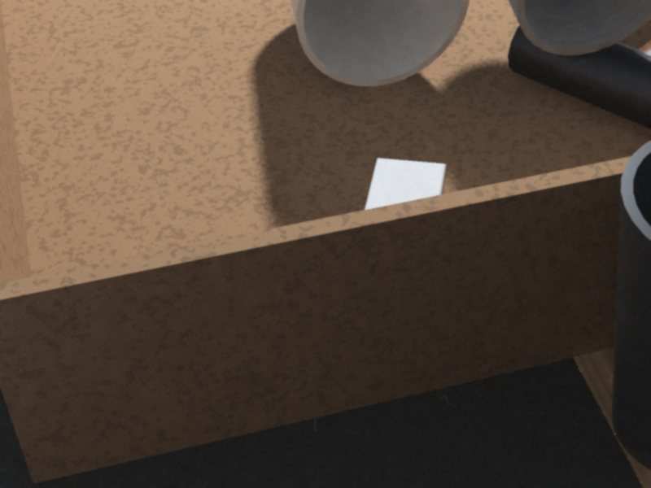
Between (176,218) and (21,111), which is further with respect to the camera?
(21,111)

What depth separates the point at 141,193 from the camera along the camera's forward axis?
0.43 meters

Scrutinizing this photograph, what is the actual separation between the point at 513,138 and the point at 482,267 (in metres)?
0.14

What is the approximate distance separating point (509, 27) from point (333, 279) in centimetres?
24.3

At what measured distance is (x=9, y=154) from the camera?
0.41 metres

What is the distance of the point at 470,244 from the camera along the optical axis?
12.44 inches

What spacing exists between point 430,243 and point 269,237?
46 millimetres

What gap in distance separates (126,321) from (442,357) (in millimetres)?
101

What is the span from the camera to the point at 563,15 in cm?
45.4

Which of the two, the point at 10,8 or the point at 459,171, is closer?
the point at 459,171

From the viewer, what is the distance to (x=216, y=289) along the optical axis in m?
0.30

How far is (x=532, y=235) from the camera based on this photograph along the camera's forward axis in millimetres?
320

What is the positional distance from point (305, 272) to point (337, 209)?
0.11 m

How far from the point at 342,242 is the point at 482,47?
0.23 meters

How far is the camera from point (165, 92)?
480mm

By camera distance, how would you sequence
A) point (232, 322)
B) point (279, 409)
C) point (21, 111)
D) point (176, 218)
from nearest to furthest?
1. point (232, 322)
2. point (279, 409)
3. point (176, 218)
4. point (21, 111)

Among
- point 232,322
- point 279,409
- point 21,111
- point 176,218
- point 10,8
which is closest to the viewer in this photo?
point 232,322

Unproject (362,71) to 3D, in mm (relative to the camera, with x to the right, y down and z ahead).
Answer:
(16, -74, 478)

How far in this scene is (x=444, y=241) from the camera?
31.2 centimetres

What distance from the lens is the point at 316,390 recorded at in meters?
0.34

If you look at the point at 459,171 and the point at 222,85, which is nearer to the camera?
the point at 459,171

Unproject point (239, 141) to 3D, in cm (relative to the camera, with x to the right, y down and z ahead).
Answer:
(-3.5, -4.1, 45.1)

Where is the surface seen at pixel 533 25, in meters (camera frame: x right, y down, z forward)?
(0.082, -0.086, 0.438)
